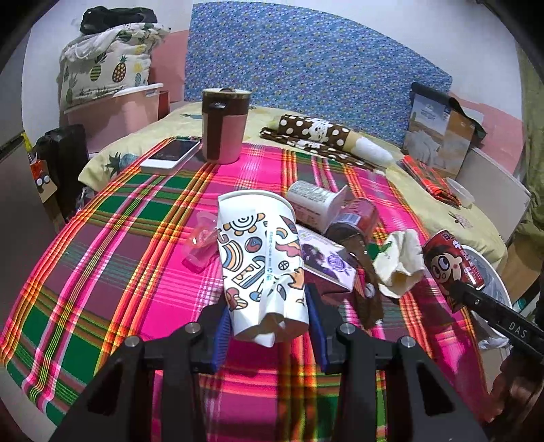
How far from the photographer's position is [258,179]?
0.332 m

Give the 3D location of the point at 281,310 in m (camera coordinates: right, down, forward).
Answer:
(0.005, 0.032, 0.086)

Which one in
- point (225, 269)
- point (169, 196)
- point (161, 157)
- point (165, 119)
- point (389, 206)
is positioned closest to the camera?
point (225, 269)

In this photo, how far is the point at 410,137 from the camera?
108.9 cm

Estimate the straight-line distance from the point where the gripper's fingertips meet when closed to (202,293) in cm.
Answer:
7.0

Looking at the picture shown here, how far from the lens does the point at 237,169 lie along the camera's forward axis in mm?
349

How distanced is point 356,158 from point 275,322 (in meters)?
0.748

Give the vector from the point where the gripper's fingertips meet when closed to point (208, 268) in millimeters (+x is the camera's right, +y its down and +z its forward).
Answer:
(-56, -3, 60)

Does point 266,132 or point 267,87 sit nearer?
point 266,132

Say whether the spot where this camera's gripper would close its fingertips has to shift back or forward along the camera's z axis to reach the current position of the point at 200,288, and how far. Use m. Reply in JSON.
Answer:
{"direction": "forward", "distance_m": 0.042}

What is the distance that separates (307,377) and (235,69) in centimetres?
148.9

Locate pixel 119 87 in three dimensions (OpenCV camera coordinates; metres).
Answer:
(-0.649, -0.639, 0.558)

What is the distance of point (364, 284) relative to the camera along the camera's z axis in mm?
168

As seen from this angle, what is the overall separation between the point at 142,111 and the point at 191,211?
36.52 inches

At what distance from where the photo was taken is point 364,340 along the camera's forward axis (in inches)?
2.64

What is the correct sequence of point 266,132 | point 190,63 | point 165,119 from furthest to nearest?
point 190,63
point 165,119
point 266,132

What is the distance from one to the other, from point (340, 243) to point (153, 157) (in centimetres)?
33.4

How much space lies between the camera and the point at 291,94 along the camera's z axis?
112.9 cm

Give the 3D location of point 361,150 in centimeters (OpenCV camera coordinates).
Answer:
(32.9, -30.0, 65.7)

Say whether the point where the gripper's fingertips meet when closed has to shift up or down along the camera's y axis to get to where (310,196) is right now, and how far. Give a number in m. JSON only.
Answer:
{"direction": "up", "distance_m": 0.078}

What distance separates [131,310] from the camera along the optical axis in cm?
14.0

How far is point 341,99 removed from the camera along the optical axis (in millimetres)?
1110

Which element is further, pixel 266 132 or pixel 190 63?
pixel 190 63

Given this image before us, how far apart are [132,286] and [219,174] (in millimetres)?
225

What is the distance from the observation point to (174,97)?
112.5 centimetres

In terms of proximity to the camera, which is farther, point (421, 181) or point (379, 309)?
point (421, 181)

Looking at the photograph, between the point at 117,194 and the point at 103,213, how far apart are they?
1.75 inches
